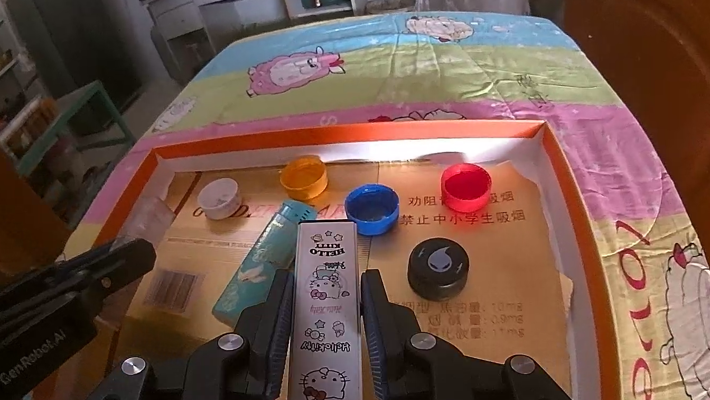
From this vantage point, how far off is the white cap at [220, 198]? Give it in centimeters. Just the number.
21.4
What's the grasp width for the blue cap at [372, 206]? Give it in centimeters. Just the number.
2.9
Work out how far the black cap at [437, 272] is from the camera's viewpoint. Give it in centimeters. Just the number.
13.9
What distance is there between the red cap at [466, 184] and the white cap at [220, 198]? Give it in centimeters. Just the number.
15.8
